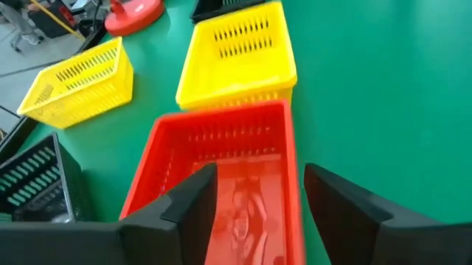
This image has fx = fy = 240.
How far ahead of your fingertips is the red basket at pixel (240,137), counting only the way the gripper faces?
[A] 4.4 inches
[B] 2.1 inches
[A] 4.4 inches
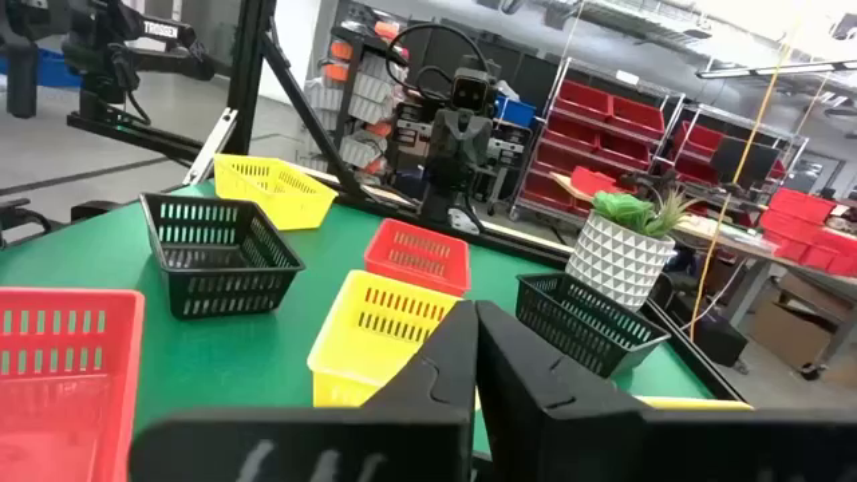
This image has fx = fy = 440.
How far ahead of your fingertips is the black basket at pixel (591,327), counting only the way the gripper faces?
[A] 78.5 inches
[B] 11.3 inches
[C] 21.6 inches
[D] 41.2 inches
[B] 11.3 inches
